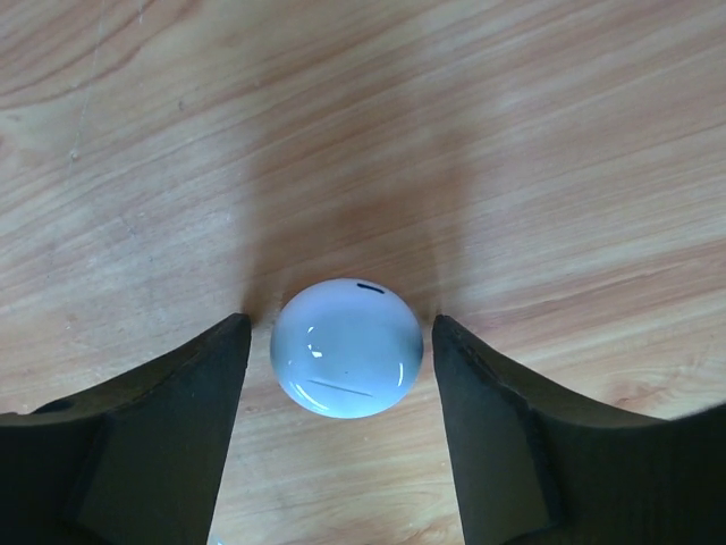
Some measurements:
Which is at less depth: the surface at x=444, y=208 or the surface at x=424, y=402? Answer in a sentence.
Of the surface at x=444, y=208 and the surface at x=424, y=402, the one in front from the camera's view is the surface at x=444, y=208.

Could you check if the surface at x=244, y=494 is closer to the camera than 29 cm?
yes

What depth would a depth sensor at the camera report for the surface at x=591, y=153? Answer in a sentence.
From where the picture was taken, the surface at x=591, y=153 is about 12.8 cm away.

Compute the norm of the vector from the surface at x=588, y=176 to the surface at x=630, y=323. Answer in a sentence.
The estimated distance from the surface at x=630, y=323 to the surface at x=588, y=176 is 5.9 cm.

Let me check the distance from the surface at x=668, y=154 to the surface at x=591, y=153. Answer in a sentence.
Going straight from the surface at x=668, y=154 to the surface at x=591, y=153 covers 2.3 cm.

